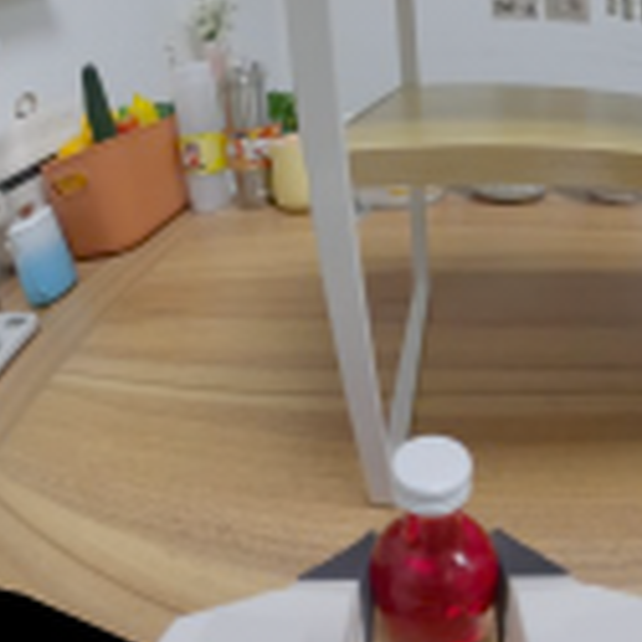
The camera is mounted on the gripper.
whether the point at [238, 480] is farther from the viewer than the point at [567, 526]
yep
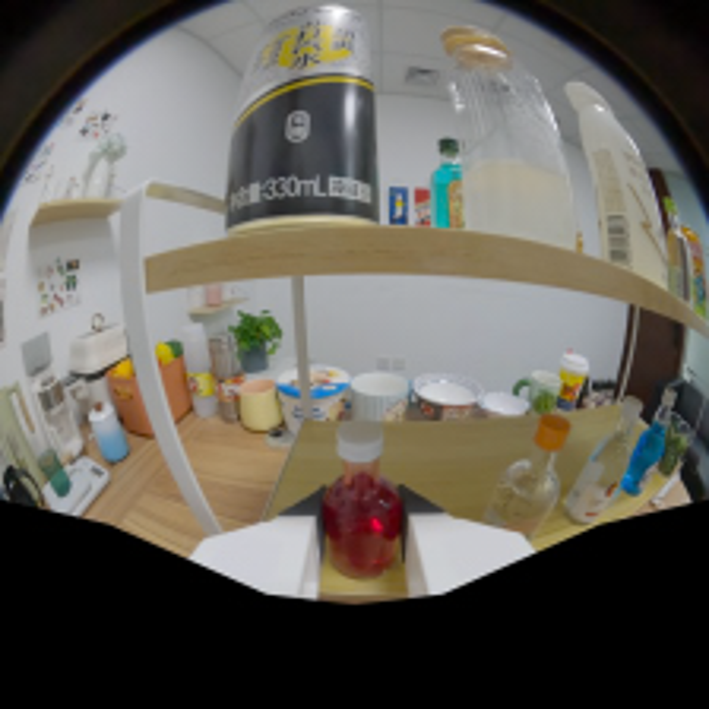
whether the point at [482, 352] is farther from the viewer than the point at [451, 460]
yep
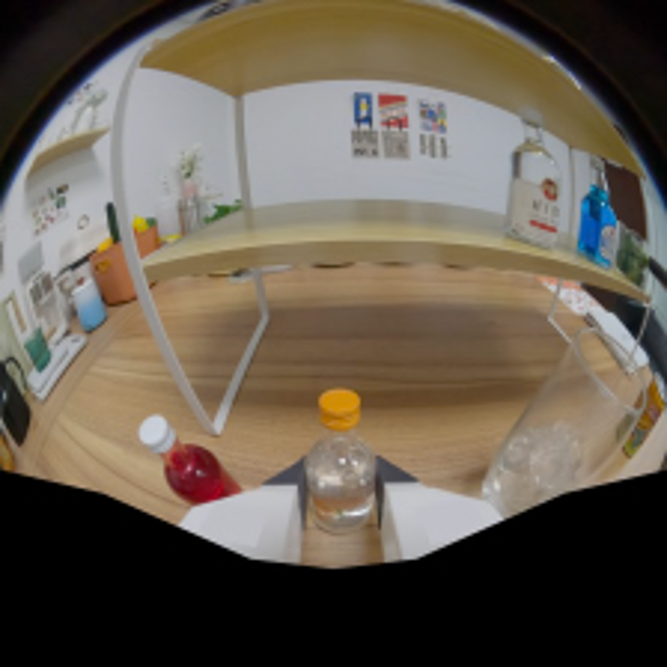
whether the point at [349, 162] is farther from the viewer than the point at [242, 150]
yep
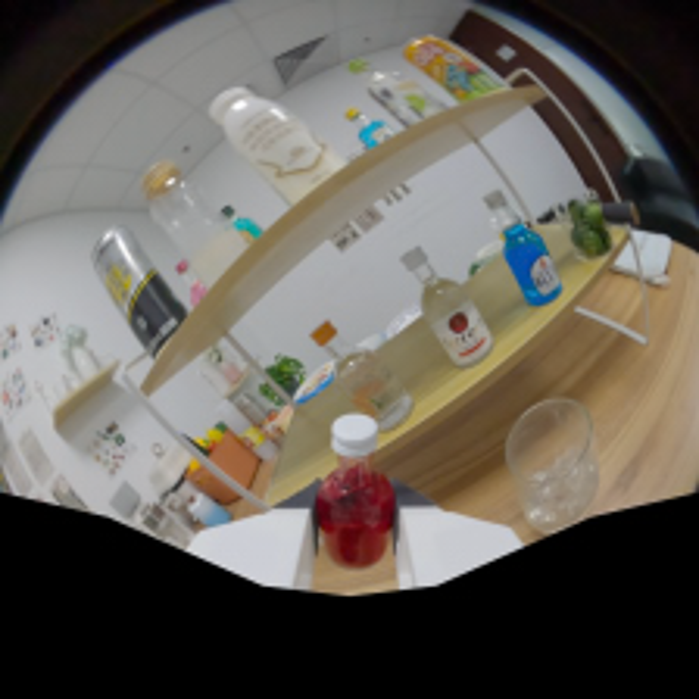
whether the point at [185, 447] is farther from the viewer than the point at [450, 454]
nope
